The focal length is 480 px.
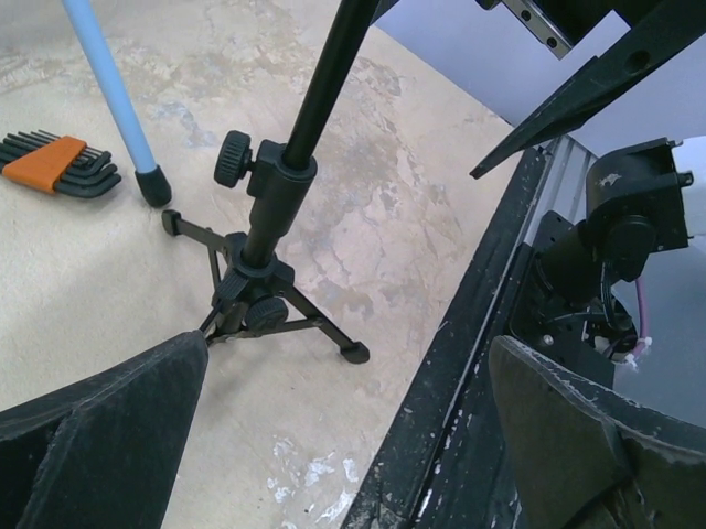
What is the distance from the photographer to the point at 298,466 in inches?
11.02

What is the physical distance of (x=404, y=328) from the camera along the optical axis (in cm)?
36.7

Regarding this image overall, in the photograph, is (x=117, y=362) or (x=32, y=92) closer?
(x=117, y=362)

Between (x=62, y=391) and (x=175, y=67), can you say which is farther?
(x=175, y=67)

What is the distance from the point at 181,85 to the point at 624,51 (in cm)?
35.4

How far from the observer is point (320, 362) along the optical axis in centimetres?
32.4

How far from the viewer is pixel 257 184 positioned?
18.6 cm

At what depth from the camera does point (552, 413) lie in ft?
0.318

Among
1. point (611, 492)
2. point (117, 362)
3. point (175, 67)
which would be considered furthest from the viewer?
point (175, 67)

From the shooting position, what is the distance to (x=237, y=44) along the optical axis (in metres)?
0.485

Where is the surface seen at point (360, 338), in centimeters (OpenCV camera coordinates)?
(0.6, 5.4, 34.7)

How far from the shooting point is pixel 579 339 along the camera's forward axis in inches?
16.62

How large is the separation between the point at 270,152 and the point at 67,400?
0.114 meters

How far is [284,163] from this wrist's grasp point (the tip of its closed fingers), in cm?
7.4

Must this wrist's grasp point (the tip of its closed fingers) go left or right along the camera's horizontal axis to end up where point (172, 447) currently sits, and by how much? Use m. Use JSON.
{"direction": "left", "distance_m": 0.045}

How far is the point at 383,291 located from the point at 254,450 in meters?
0.158

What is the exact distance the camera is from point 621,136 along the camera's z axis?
627 mm

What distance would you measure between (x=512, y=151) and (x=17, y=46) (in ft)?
1.262

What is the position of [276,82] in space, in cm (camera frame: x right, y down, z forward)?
(-7.6, -18.2, 47.6)

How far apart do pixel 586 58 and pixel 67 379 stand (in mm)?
646

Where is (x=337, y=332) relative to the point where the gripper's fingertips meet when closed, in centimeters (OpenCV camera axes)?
(-0.8, 1.7, 14.8)

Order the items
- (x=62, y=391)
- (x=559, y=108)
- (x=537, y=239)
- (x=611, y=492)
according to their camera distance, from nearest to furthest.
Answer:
(x=611, y=492), (x=62, y=391), (x=559, y=108), (x=537, y=239)

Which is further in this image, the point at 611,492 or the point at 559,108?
the point at 559,108

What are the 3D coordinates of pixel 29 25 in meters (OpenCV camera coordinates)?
(-0.261, -0.192, 0.390)

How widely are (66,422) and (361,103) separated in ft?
1.575

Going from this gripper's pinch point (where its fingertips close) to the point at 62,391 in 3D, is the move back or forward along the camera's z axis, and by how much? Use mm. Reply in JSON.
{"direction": "back", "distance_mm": 51}

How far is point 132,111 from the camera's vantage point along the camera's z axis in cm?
30.2
